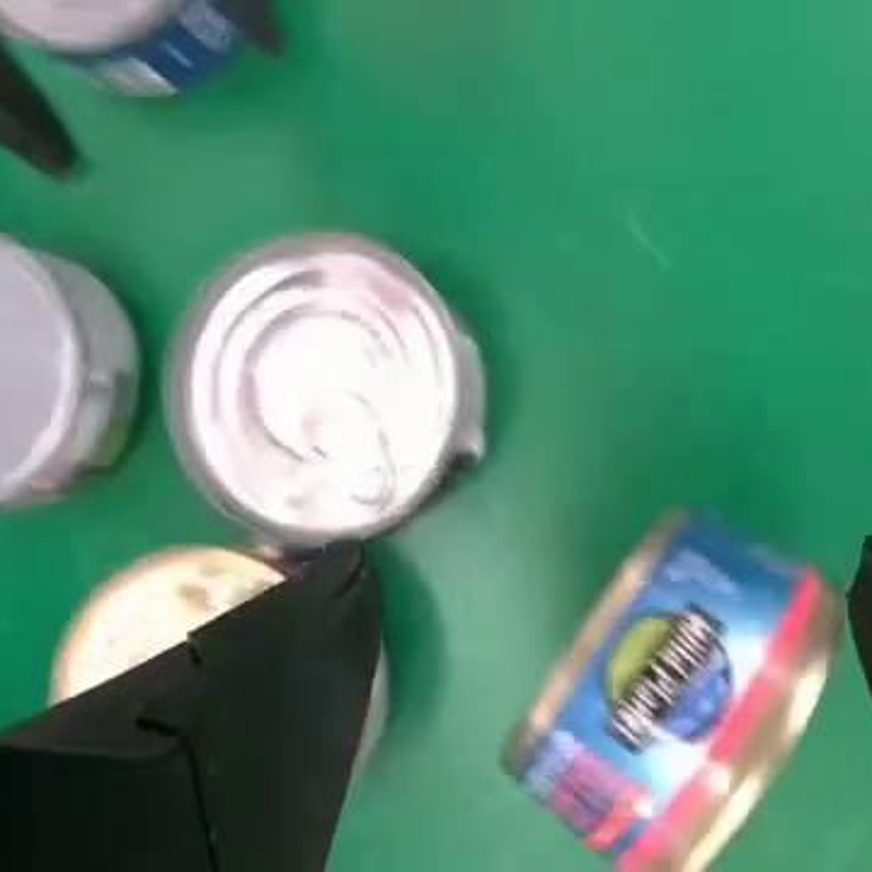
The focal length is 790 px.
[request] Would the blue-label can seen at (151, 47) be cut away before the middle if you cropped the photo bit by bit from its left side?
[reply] yes
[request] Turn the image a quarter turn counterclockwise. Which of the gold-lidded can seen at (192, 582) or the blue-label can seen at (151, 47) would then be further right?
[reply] the gold-lidded can
